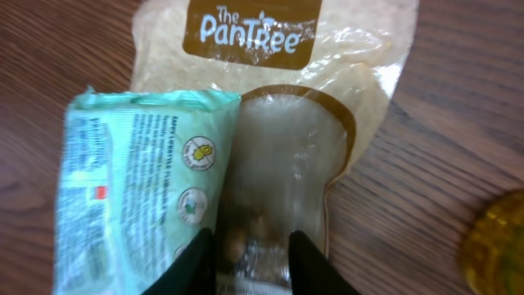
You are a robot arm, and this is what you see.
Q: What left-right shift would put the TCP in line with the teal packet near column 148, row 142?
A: Relative to the jaws, the side-to-side position of the teal packet is 4.2 cm to the left.
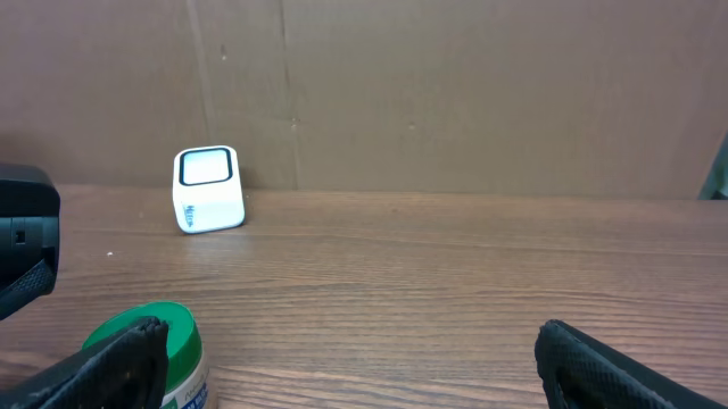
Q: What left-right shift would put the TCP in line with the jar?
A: Relative to the jaws, the side-to-side position of the jar is 10.8 cm to the left.
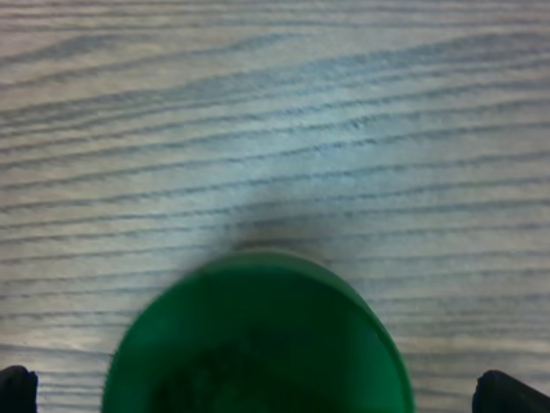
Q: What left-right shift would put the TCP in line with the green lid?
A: Relative to the jaws, the side-to-side position of the green lid is 0.1 cm to the left.
